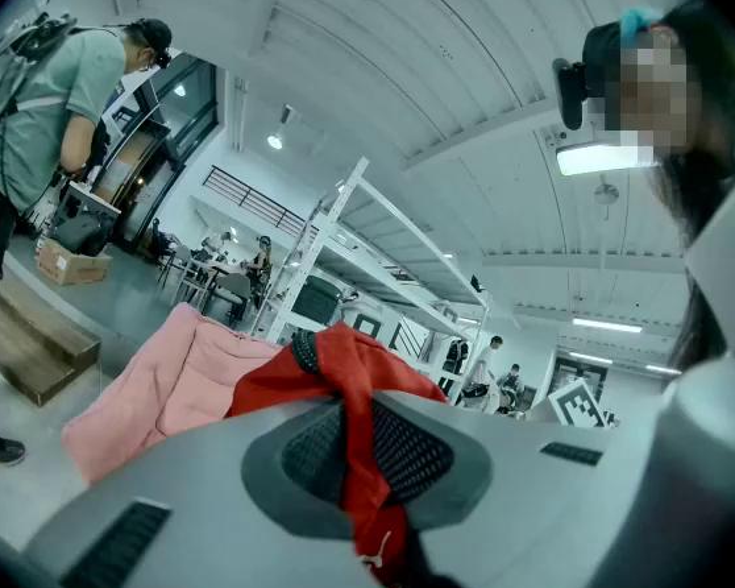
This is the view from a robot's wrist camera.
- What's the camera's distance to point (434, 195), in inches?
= 86.1
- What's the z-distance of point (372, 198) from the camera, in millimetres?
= 1109
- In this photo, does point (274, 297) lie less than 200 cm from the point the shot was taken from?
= yes
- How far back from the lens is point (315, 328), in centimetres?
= 96.4
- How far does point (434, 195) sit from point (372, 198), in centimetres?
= 146.1
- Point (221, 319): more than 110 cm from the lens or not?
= yes
